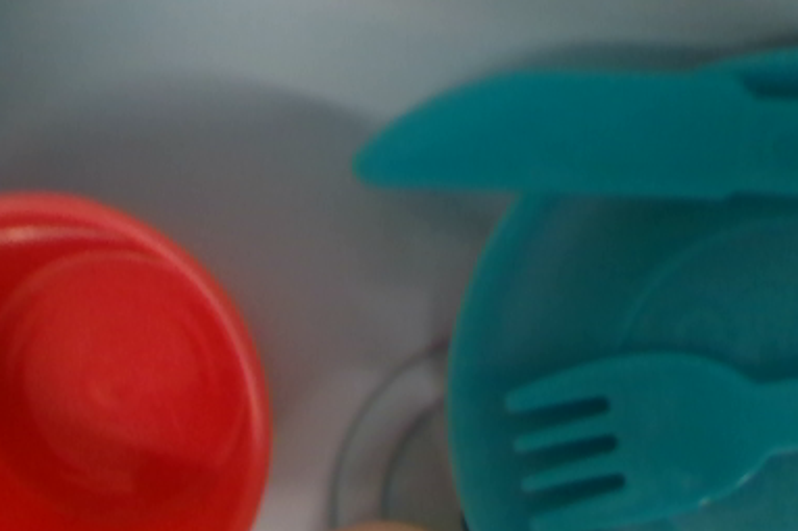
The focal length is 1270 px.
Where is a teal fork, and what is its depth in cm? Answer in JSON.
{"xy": [649, 436], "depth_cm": 18.2}
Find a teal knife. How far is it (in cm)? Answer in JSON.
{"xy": [690, 134], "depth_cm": 17.4}
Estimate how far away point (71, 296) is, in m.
0.194
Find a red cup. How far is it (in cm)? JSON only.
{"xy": [36, 415], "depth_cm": 19.6}
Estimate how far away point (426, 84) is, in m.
0.192
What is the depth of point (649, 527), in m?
0.184
